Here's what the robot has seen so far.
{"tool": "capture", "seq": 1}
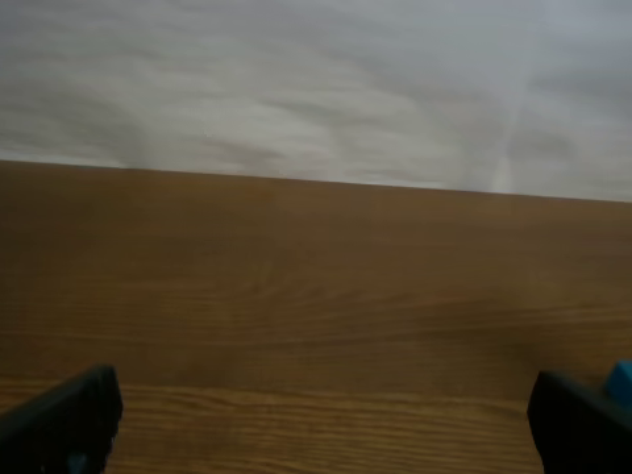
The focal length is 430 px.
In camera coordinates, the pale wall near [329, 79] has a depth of 22.3 in.
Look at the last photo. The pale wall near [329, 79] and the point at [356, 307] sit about 12.9 in from each other.
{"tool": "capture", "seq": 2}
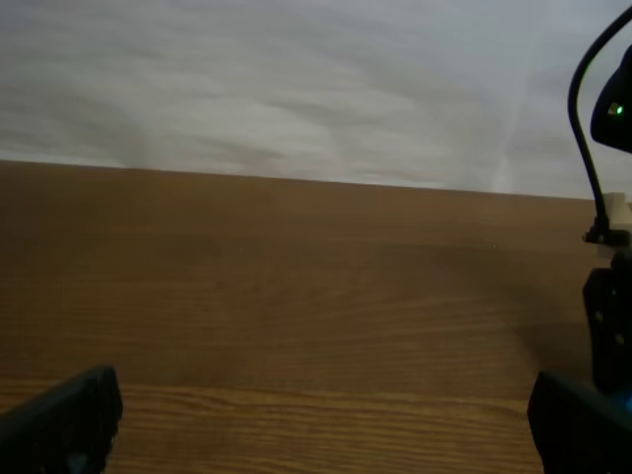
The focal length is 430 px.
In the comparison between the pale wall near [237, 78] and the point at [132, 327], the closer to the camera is the point at [132, 327].
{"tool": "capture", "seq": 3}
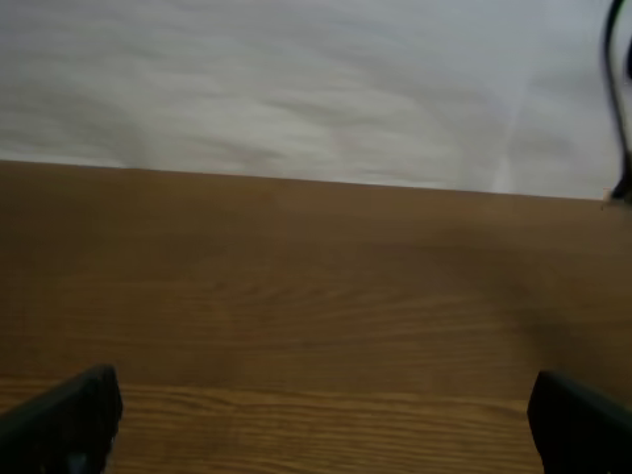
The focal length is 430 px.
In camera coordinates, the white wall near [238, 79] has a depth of 22.4 in.
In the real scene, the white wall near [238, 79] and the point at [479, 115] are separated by 13.1 in, point to point.
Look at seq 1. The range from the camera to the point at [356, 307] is 15.4 in.
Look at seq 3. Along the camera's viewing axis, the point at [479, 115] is 23.1 in out.
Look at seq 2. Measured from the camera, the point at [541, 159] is 24.2 in away.
